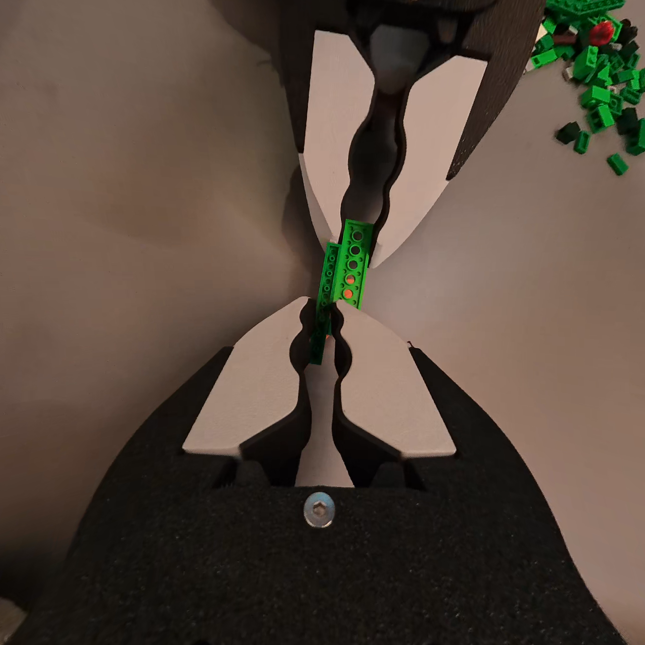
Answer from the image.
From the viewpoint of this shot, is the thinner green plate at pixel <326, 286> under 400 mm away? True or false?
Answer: True.
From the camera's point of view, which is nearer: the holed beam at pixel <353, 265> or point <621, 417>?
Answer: The holed beam at pixel <353, 265>.
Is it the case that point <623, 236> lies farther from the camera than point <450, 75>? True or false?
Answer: True.
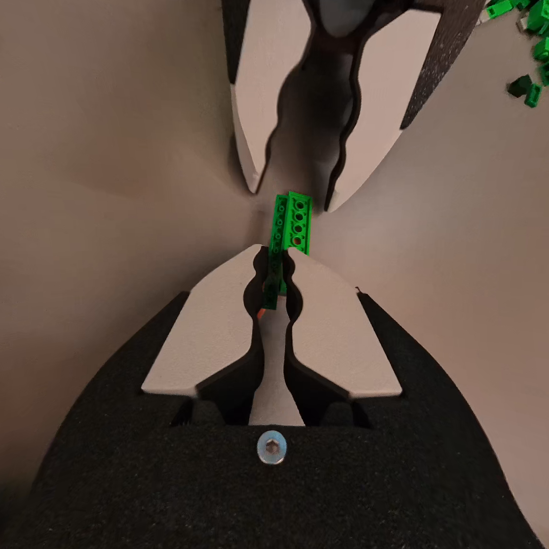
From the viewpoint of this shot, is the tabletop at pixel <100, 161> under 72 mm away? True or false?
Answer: False.
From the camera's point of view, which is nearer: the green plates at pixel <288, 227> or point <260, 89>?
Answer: Point <260, 89>.
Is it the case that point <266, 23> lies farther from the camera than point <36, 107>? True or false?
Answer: False.
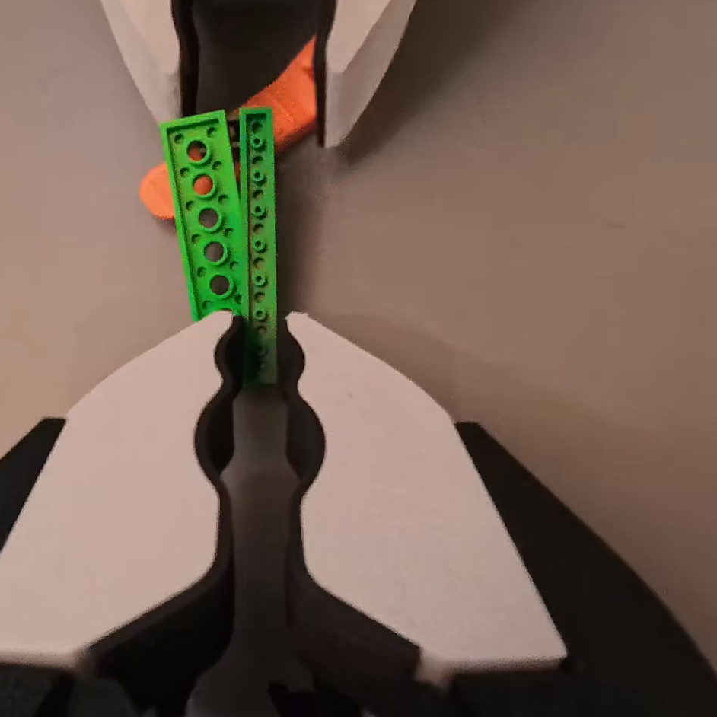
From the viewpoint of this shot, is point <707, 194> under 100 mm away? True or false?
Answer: False.
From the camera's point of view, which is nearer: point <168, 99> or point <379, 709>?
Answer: Point <379, 709>.
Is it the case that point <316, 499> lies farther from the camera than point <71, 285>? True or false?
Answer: False.
